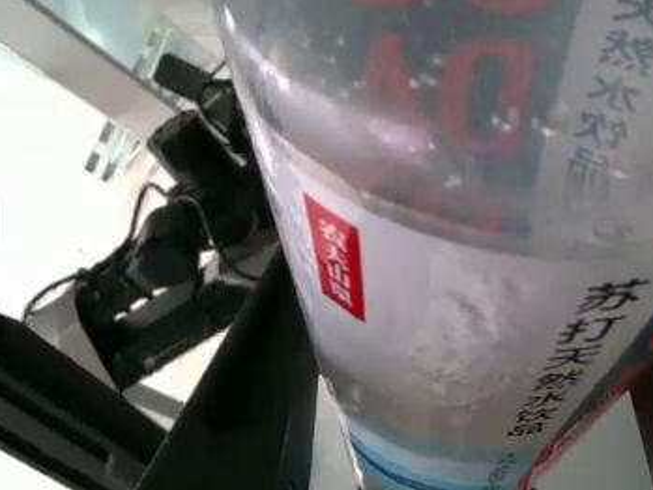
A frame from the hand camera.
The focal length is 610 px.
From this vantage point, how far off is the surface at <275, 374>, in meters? The depth is 0.087 meters.
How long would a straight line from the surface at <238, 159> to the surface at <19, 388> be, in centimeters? 28.3 centimeters
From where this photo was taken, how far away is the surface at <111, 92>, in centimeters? It's about 158.7 centimeters away.
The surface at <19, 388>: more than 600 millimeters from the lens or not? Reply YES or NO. NO
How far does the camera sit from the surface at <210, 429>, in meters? Its depth is about 0.079 meters.
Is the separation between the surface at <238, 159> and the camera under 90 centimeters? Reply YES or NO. YES
